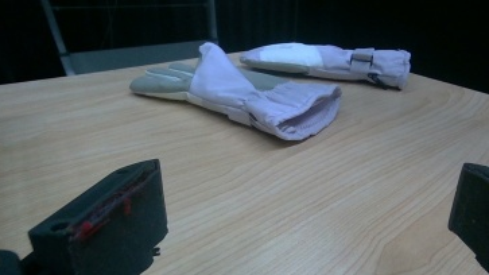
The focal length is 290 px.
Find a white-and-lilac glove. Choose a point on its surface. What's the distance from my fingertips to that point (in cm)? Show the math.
Where the fingertips would meet: pixel (305, 181), depth ≈ 11.4 cm
White-and-lilac glove: pixel (321, 61), depth ≈ 41.6 cm
Ahead = object depth − fingertip depth = 41.6 − 11.4 = 30.2 cm
Right of the fingertips ≈ 4.9 cm
Down from the fingertips ≈ -15.1 cm
Straight-line distance = √(ahead² + right² + down²) = √(30.2² + 4.9² + (-15.1)²) = 34.1 cm
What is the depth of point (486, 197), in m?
0.078
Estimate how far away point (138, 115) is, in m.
0.313
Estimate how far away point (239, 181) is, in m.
0.221
